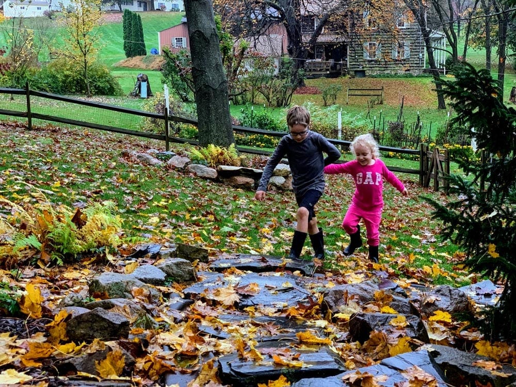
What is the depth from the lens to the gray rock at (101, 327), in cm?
302.1
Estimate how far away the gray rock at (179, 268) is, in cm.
468.4
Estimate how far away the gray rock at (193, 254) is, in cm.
543.0
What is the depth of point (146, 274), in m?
4.34
